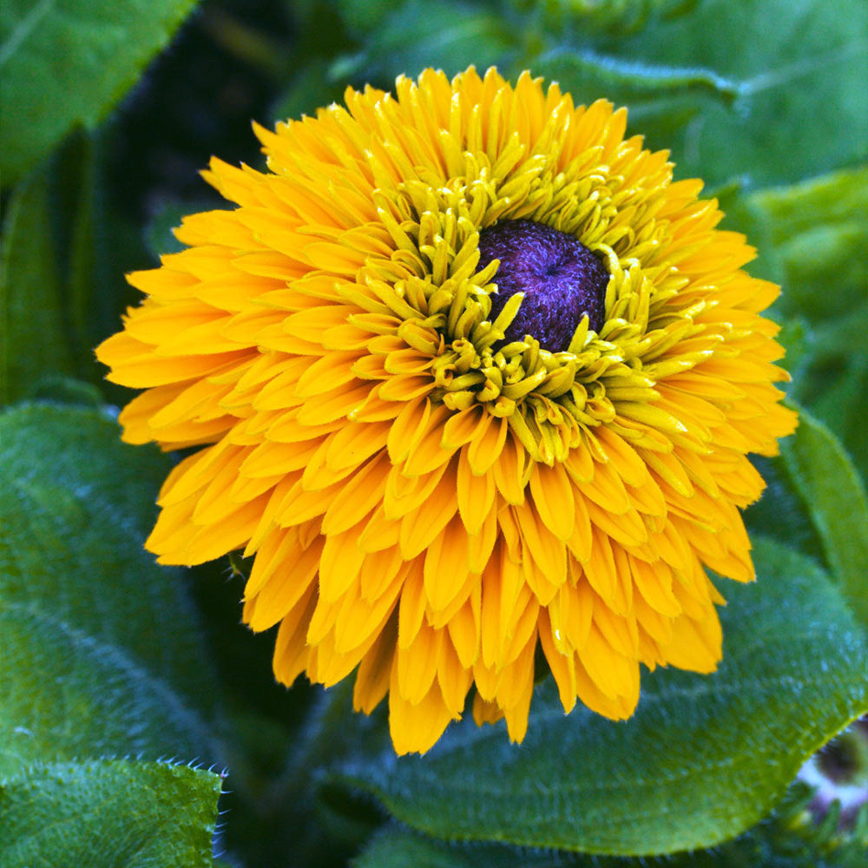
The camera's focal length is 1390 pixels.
**Question:** What depth does the camera see the dark purple cone at in inches?
**Answer:** 7.0 inches

**Question:** Along the optical axis, what's the offset from the yellow flower at (457, 406) to the fuzzy green leaf at (663, 745) in inches?
**Answer:** 1.6 inches

**Question:** Any idea how far the fuzzy green leaf at (663, 745) is from point (480, 430) in inches?
**Answer:** 2.7 inches

**Question:** How far from the camera would you say point (636, 544) is in inches?
**Answer:** 6.5 inches

**Question:** How far away does point (358, 592) sit from the point where this was shot in inches?
**Answer:** 6.5 inches

